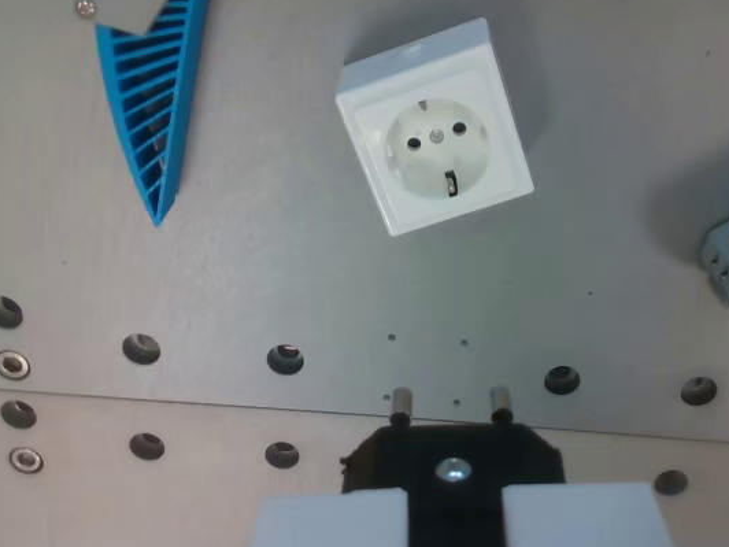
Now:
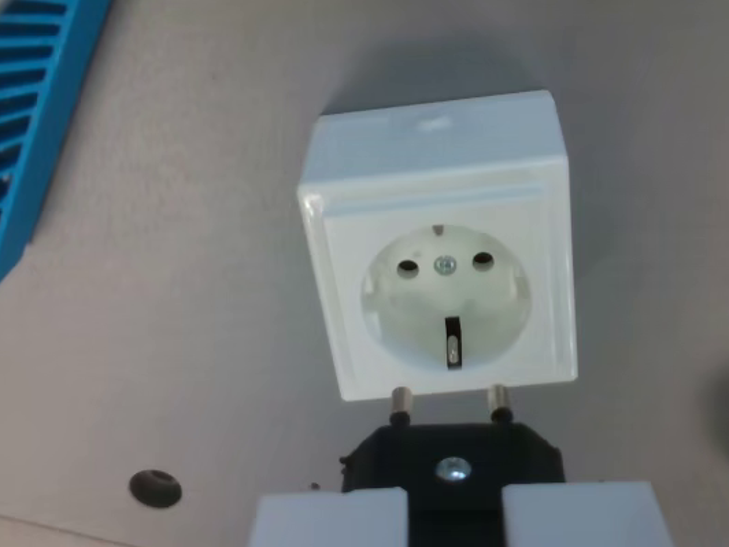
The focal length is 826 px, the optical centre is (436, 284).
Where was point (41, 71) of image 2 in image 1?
[176, 63]
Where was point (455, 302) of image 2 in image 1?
[448, 160]
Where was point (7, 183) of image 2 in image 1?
[162, 144]
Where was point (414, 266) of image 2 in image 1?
[418, 142]
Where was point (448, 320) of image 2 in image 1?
[447, 173]
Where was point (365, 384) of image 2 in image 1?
[401, 219]
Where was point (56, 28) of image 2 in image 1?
[181, 34]
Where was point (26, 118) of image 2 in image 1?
[171, 94]
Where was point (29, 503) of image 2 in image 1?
[202, 388]
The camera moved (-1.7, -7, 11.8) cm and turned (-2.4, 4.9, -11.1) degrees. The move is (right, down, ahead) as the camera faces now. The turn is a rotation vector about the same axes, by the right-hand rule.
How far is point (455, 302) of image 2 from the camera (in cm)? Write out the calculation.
Match in image 1: (448, 160)
Lens distortion: small
Without the rotation = (448, 160) rotated by (2.4, -4.9, 11.1) degrees = (405, 122)
Shift in y = 122 − 302 = -180 px
Pixels from centre = 122 − 284 = -162 px
Depth = (focal length × move down − pixels from centre × move ahead) / shift = (826 × (-7) − (-162) × 11.8) / (-180) = (-5782 − (-1911.6)) / (-180) = -3870.4 / (-180) = 21.5 cm
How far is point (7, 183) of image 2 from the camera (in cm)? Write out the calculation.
Match in image 1: (162, 144)
Lens distortion: small
Without the rotation = (162, 144) rotated by (2.4, -4.9, 11.1) degrees = (116, 44)
Shift in y = 44 − 183 = -139 px
Pixels from centre = 44 − 284 = -240 px
Depth = (focal length × move down − pixels from centre × move ahead) / shift = (826 × (-7) − (-240) × 11.8) / (-139) = (-5782 − (-2832)) / (-139) = -2950 / (-139) = 21.2 cm
